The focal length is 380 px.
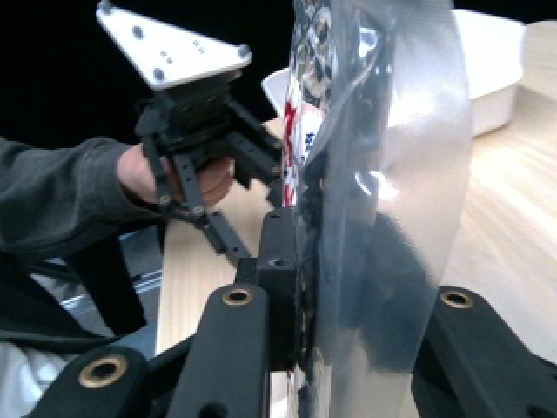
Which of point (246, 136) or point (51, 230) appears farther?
point (51, 230)

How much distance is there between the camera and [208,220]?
237 millimetres

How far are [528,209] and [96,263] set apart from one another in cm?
47.5

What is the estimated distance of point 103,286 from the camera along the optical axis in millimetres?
502

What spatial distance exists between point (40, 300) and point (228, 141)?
0.284 m

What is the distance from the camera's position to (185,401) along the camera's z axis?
0.164 feet

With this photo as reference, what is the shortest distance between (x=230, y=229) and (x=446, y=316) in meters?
0.177

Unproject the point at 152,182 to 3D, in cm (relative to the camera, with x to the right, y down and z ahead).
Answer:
(-9.7, -2.1, 29.4)

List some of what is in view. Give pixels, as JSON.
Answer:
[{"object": "clear film", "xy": [389, 262]}]

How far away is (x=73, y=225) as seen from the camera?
0.359 metres

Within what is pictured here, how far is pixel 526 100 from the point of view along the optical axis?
1.283 feet

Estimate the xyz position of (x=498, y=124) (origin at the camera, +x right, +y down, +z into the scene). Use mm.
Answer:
(218, -84, 368)

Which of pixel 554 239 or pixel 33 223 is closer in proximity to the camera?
pixel 554 239

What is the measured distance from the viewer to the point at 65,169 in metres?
0.346

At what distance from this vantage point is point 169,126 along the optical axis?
0.260 meters

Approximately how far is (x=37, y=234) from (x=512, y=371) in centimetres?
41.6

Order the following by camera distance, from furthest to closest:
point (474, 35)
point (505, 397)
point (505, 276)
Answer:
point (474, 35), point (505, 276), point (505, 397)

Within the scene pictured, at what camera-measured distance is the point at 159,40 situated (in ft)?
0.756
